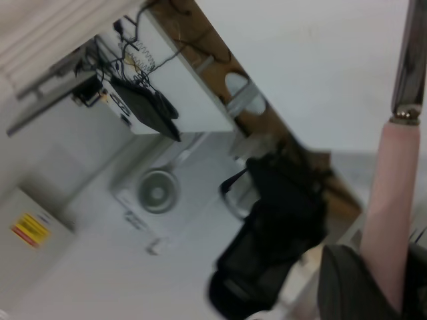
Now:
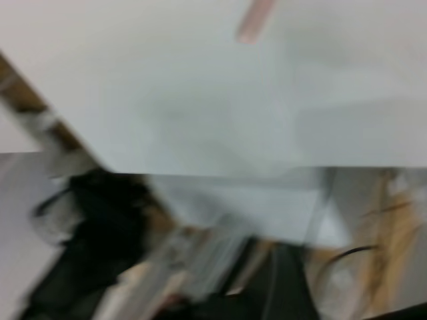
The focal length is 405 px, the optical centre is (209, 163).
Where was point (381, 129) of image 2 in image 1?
out of view
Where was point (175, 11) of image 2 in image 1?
out of view
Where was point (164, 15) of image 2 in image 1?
out of view
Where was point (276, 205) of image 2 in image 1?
out of view
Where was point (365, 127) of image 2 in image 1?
out of view
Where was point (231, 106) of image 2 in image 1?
out of view
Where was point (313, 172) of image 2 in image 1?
out of view
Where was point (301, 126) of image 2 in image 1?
out of view
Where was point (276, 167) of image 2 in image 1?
out of view
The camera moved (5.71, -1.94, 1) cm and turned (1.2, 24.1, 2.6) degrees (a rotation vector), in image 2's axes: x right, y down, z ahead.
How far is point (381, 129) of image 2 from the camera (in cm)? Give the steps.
Match in image 1: out of view, so can't triangulate
Depth by eye ≈ 39.4 cm
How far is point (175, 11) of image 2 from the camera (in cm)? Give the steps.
Match in image 1: out of view, so can't triangulate
Depth by eye ≈ 40.8 cm
